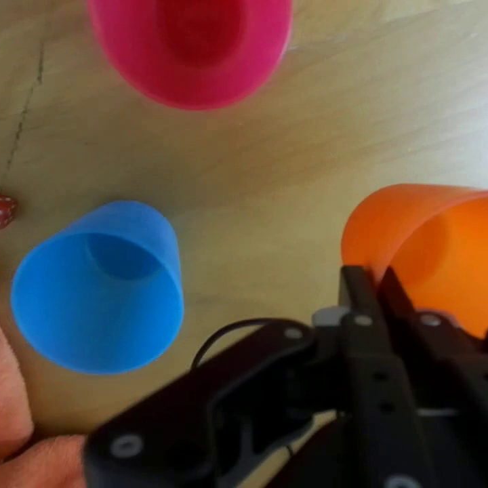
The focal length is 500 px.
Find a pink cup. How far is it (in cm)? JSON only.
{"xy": [194, 49], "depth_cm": 26.8}
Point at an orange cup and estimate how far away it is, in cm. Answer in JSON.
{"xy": [484, 249], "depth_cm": 22.5}
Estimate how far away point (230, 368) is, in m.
0.106
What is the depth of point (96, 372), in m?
0.243
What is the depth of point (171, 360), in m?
0.343
